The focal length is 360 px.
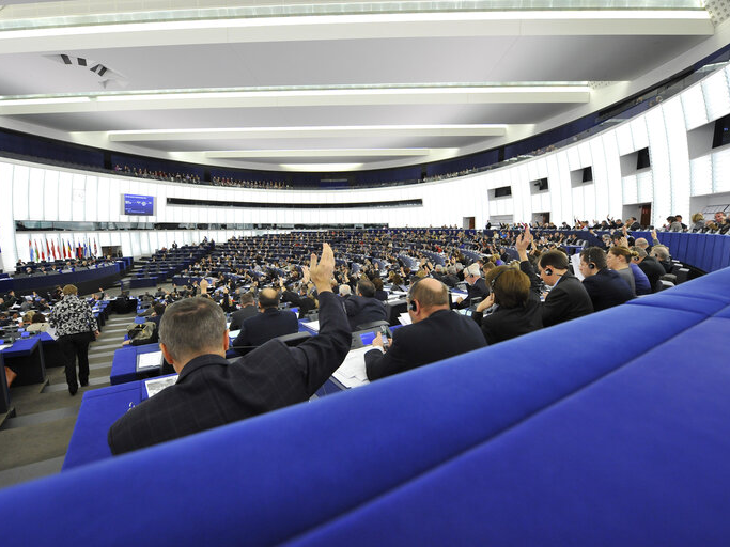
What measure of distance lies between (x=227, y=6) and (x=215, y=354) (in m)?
14.3

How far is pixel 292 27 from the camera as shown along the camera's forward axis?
12.0m

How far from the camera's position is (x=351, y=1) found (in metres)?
11.7

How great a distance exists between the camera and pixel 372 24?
39.1 ft

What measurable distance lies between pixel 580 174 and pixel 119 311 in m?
22.8

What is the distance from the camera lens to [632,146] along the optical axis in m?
15.1

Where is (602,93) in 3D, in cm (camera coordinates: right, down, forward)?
(1165, -886, 1817)

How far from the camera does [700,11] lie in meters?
11.7

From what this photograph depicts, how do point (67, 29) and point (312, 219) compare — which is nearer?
point (67, 29)

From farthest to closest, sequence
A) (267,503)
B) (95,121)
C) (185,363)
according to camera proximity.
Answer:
1. (95,121)
2. (185,363)
3. (267,503)

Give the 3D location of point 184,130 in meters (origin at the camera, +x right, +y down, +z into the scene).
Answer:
(-12.04, -9.49, 23.78)

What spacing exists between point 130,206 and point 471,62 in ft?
82.4

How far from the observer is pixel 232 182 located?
35.4 meters

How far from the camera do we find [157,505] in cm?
39

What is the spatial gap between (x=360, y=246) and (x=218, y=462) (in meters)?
26.2

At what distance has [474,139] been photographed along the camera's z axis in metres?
27.6

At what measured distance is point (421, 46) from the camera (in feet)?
42.0

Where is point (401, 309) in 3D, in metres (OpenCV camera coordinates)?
(0.51, 0.51, 5.14)

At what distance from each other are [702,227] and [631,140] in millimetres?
7803

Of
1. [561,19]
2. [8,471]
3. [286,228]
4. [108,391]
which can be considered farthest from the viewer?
[286,228]

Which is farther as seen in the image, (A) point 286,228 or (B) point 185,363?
(A) point 286,228

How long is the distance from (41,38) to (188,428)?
16.8 meters

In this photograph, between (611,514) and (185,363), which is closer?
(611,514)
